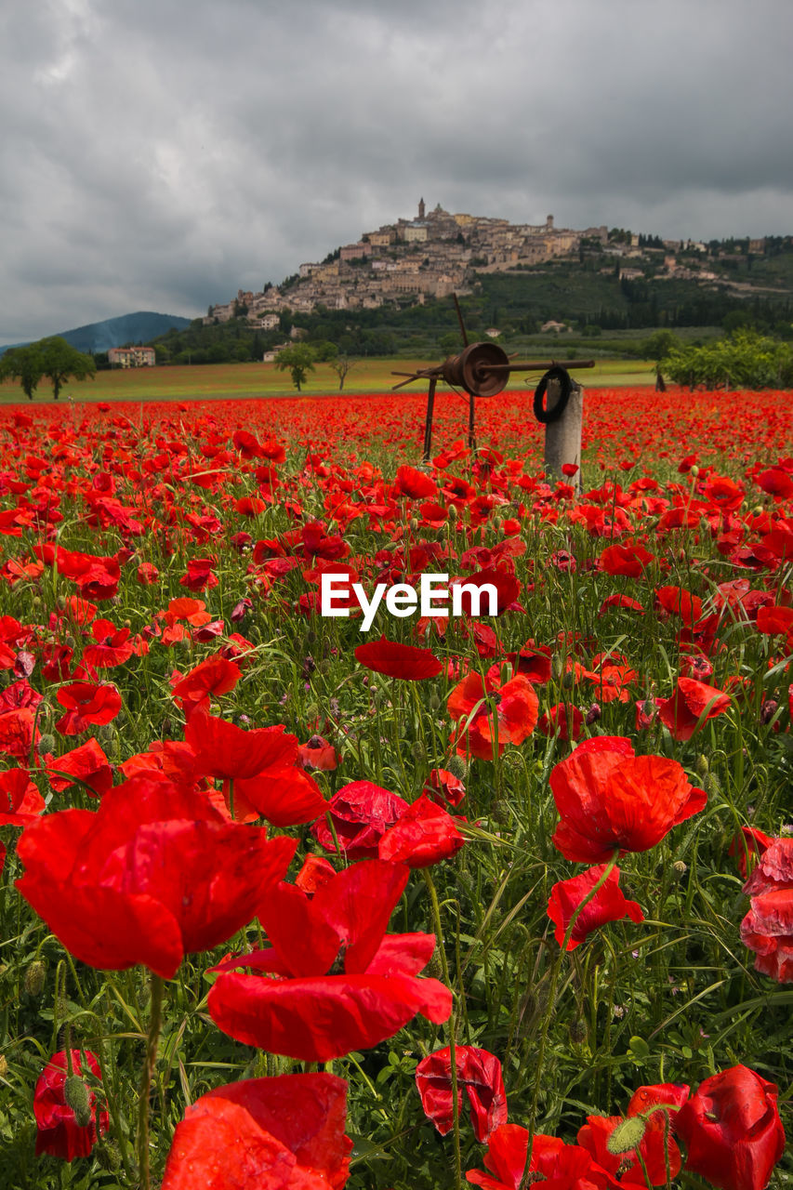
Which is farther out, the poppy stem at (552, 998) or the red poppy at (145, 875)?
the poppy stem
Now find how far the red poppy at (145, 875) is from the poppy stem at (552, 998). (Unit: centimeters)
Estimated: 17.5 centimeters.
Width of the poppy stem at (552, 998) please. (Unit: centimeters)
My estimate is 0.3 centimeters.
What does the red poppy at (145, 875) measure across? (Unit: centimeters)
roughly 8.6 centimeters
